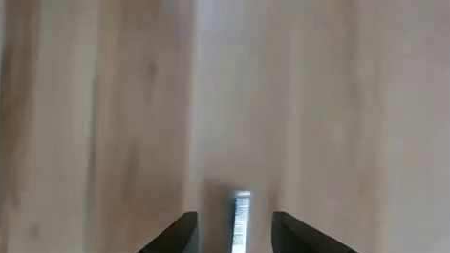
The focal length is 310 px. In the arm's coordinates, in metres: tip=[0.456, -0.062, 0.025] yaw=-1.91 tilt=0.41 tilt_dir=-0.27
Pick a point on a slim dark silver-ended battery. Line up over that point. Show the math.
Slim dark silver-ended battery: at (235, 237)
Where the gripper would land: (235, 217)
Error right in the picture: about 0.000 m
Error up in the picture: about -0.009 m
Picture right, in the arm's axes = (cos(yaw), sin(yaw)) = (cos(-1.91), sin(-1.91)) = (-0.333, -0.943)
Picture up, in the arm's axes = (-sin(yaw), cos(yaw)) = (0.943, -0.333)
Move = error right * picture right + error up * picture up = 0.000 * (-0.333, -0.943) + (-0.009) * (0.943, -0.333) = (-0.008, 0.003) m
Target = tip + move = (0.456, -0.062) + (-0.008, 0.003) = (0.448, -0.059) m
Distance to move = sqrt((-0.008)^2 + 0.003^2) = 0.009 m
Lined up already (within 0.02 m)? 0.009 < 0.02, so yes
